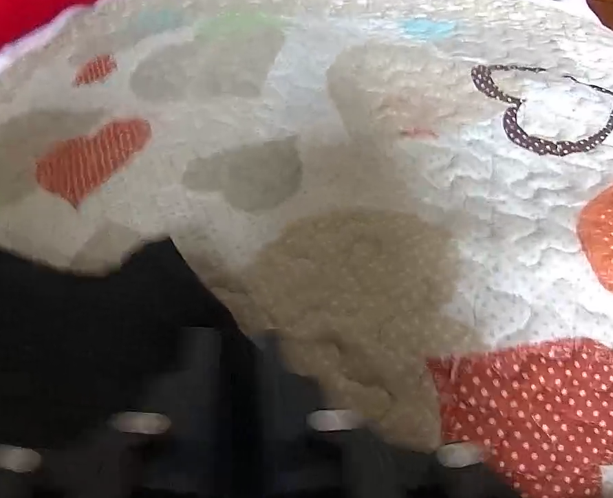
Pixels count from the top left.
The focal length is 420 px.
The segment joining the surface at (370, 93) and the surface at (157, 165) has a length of 143 millimeters.
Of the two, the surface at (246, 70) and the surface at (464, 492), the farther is the surface at (246, 70).
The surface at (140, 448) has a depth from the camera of 65 millimeters.
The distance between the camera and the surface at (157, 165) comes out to 241 millimeters.
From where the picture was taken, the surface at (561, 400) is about 130 millimeters away.
